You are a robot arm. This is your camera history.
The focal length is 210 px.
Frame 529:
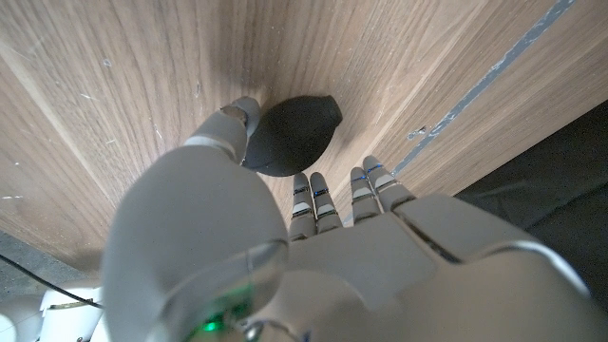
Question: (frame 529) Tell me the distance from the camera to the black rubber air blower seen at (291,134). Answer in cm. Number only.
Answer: 16.0

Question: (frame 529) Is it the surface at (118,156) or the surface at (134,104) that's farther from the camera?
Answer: surface at (118,156)

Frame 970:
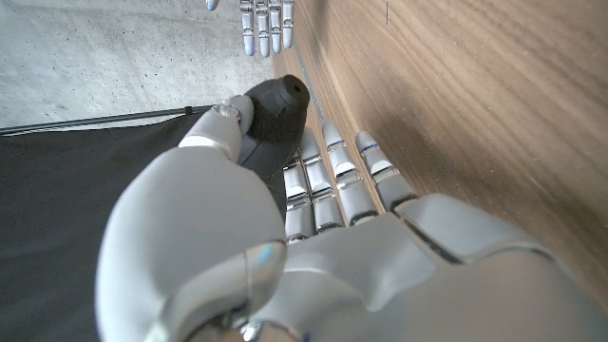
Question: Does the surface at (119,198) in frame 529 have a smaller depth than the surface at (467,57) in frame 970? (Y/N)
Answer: N

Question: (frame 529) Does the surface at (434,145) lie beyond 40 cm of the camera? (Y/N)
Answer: N

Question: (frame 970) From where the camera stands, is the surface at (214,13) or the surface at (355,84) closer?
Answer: surface at (355,84)

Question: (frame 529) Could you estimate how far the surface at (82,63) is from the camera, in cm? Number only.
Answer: 12.3

